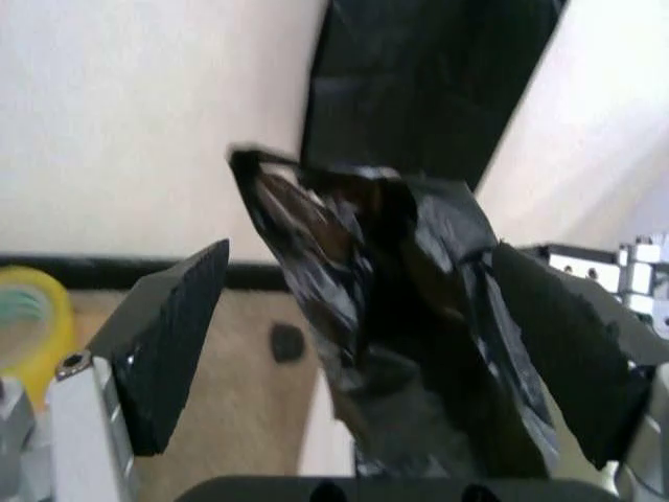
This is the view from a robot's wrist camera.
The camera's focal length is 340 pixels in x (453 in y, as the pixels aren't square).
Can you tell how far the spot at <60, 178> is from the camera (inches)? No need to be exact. ~16 inches
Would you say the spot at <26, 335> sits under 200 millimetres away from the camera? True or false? false
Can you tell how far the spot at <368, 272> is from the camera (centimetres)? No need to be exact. ~22 centimetres
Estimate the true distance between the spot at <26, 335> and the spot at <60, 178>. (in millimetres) ~142 millimetres
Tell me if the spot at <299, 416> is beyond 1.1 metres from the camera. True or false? false
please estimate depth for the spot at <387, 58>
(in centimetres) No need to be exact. ~41 centimetres
